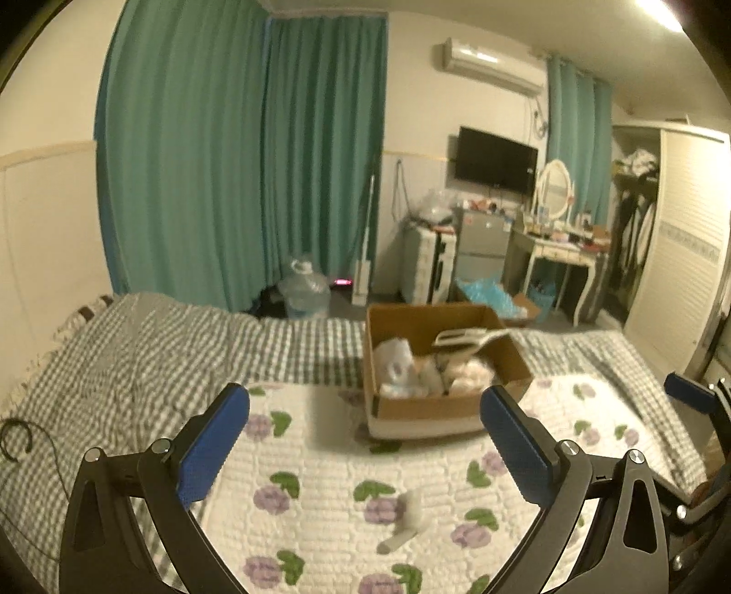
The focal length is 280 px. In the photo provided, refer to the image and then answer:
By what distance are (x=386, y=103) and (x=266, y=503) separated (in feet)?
7.55

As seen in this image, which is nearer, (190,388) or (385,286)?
(190,388)

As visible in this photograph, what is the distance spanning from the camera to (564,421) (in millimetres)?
373

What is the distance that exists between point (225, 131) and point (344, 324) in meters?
1.42

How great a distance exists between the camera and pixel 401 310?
17.95 inches

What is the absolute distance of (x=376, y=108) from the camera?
1753mm

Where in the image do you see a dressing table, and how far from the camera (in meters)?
(562, 251), 1.736 meters

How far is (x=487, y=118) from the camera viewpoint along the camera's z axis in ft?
5.55

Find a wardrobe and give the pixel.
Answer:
[685, 237]

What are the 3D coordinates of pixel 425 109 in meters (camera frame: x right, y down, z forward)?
(0.473, -1.492, 1.708)

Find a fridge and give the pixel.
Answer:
(484, 242)

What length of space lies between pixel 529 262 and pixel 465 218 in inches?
24.05

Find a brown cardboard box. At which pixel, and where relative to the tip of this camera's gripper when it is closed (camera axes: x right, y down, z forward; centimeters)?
(512, 361), offset (22.3, 4.6, 24.4)

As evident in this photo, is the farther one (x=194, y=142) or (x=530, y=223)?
(x=530, y=223)

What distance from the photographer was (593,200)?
73.55 inches

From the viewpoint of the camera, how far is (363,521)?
0.862 feet

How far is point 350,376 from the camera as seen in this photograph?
0.47m

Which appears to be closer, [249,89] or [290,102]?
[249,89]

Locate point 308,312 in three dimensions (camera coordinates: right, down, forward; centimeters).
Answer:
(-32.7, 3.0, 167.6)

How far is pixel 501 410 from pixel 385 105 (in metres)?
2.25

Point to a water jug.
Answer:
(304, 290)

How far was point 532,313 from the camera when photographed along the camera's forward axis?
1.59 meters

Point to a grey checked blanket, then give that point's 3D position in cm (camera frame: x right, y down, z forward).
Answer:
(137, 357), at (-44.9, 9.8, 42.5)
